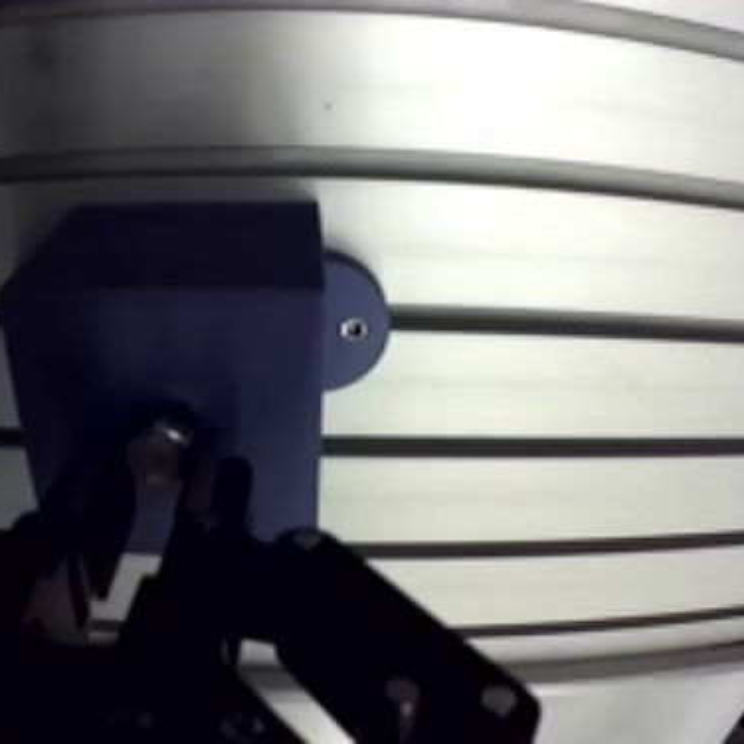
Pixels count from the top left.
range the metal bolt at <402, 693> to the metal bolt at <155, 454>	9 centimeters
